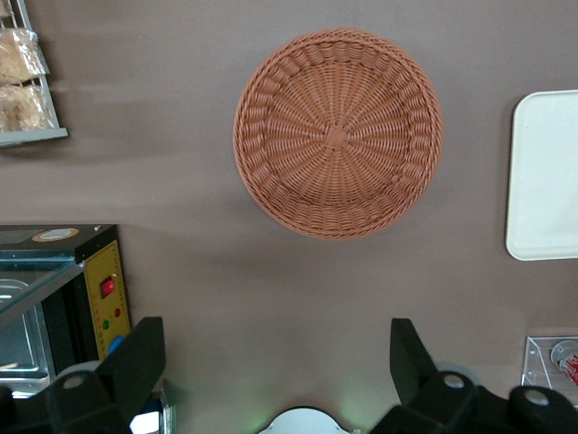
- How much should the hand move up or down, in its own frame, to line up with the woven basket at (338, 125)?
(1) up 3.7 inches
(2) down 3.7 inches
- 1
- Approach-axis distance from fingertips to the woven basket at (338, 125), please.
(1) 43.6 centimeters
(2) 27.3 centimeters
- 1
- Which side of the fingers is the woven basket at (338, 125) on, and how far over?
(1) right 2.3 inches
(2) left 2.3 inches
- 1
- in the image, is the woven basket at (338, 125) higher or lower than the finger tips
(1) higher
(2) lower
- 1
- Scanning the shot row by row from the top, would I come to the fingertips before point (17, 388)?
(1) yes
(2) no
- 1
